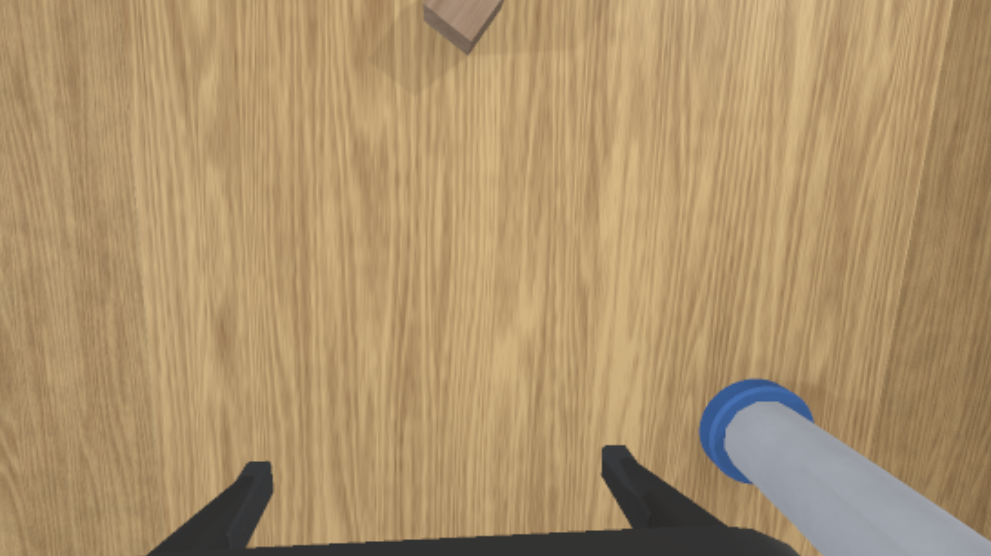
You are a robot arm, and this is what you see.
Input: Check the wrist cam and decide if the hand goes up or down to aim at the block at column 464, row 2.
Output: Up
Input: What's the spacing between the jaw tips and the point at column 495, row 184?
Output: 30.9 cm
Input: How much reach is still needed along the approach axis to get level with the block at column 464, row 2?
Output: 25.4 cm
